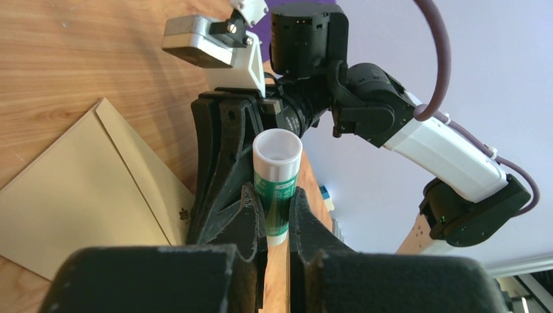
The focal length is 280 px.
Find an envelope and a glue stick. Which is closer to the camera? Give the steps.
Envelope: pixel (98, 195), depth: about 17.0 cm
Glue stick: pixel (277, 143), depth: about 11.4 cm
Comparison: 11.4 < 17.0
Closer: glue stick
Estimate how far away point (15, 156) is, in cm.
13.6
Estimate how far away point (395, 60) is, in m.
0.756
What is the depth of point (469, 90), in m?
0.746
